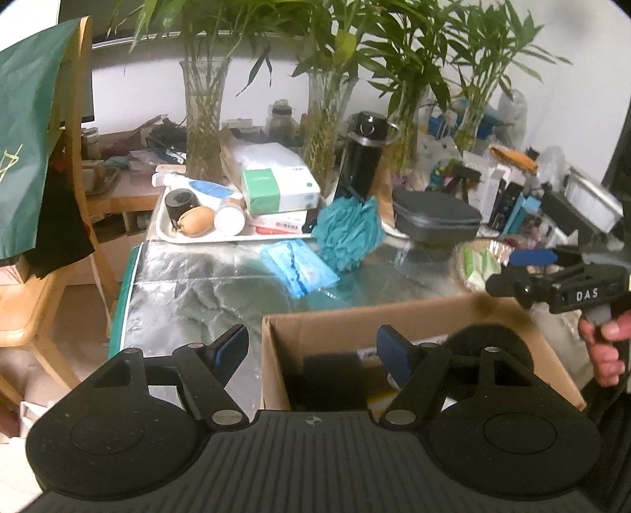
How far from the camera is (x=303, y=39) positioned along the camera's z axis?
475 millimetres

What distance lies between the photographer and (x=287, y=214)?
52.7cm

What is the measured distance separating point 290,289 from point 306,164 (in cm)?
31.2

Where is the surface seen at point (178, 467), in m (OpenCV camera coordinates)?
(-0.026, 0.039, 0.041)

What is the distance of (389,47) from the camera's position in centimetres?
52.9

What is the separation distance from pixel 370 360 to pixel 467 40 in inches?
34.78

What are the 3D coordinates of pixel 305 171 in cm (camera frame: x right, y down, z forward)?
(-1.5, -17.4, 54.3)

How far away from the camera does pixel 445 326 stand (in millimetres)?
261

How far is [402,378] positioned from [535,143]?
5.195 feet

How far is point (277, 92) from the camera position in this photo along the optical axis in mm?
959

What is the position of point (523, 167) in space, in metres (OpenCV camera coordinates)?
(0.677, -0.305, 0.726)

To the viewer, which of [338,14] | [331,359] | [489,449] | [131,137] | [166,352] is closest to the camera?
[489,449]

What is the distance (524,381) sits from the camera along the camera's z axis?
6.5 cm

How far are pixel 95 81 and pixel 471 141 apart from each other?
4.272ft

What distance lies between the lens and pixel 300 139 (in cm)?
86.9

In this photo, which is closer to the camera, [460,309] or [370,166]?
[460,309]

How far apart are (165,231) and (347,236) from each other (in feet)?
1.033

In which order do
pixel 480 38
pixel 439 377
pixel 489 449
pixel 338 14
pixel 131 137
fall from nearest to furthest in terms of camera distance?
1. pixel 489 449
2. pixel 439 377
3. pixel 338 14
4. pixel 480 38
5. pixel 131 137

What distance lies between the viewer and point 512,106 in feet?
3.345

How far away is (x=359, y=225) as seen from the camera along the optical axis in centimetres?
43.1

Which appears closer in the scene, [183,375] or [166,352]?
[183,375]

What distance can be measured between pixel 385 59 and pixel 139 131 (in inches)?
32.86

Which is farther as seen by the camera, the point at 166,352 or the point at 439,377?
the point at 166,352
